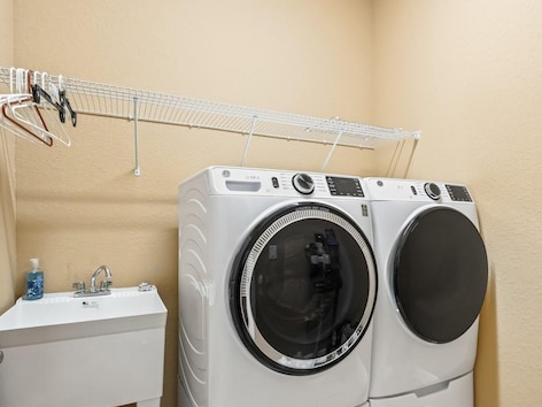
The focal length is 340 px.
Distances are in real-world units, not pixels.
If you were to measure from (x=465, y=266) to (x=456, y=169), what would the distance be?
0.59m

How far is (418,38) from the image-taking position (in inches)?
82.3

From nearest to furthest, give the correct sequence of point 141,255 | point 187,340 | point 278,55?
point 187,340 → point 141,255 → point 278,55

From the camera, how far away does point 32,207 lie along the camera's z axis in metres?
1.60

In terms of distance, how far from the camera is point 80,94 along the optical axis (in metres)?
1.67

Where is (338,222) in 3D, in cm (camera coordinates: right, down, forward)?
(25, 7, 127)

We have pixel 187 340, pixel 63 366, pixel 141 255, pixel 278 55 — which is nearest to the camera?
pixel 63 366

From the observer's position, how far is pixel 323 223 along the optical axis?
1239 mm

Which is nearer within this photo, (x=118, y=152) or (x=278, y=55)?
(x=118, y=152)

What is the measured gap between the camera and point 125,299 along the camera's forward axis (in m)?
1.57

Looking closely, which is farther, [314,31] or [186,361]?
[314,31]

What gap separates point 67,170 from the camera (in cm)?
167

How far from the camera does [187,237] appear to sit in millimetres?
1494

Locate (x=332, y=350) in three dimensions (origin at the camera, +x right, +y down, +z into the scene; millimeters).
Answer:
(227, 537, 1225)

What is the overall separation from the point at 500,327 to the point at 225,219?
1.41m

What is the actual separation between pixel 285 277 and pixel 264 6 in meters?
1.78

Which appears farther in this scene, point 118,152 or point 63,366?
point 118,152

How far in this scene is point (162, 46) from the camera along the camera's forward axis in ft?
6.22

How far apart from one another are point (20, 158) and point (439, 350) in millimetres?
2066

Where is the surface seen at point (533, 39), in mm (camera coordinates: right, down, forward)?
(1160, -720, 1484)

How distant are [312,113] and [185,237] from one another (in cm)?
124

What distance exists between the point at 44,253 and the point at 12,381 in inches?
25.3

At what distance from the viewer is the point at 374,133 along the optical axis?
2.01m
